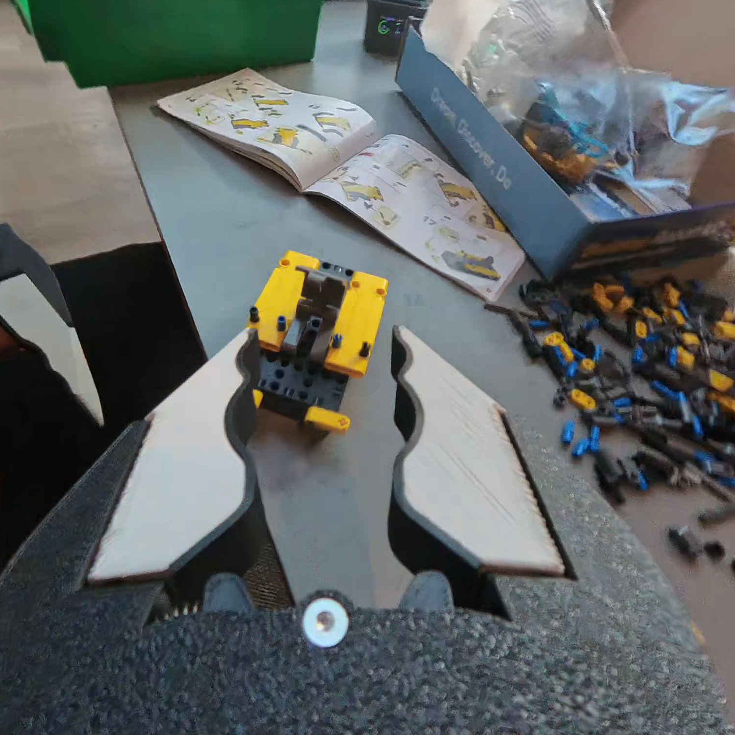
What is the Euclidean distance between the blue box near 545,207 and the green bin near 164,5? Answer in a sentence. -> My estimate is 38.1 cm.
I'd like the distance from the camera to the open instruction booklet near 342,166. Tell me briefly. -> 35.5 cm or so.
Of the blue box near 545,207 and the spot at 693,8, which is a longer way from the camera? Answer in a sentence. -> My answer is the spot at 693,8.
Distance of the green bin near 164,5 from the lens? Tell me briefly. -> Approximately 34.2 cm.
Does the camera see the spot at 128,176 from a shorter distance than the spot at 507,15? -> No.
Which one is less deep in the scene, the grey table near 215,217 or the spot at 579,467? Tell me briefly. -> The spot at 579,467.
Compute the depth of the spot at 580,509 in camera coordinates. Tell me briefly. -> Approximately 7.6 cm.
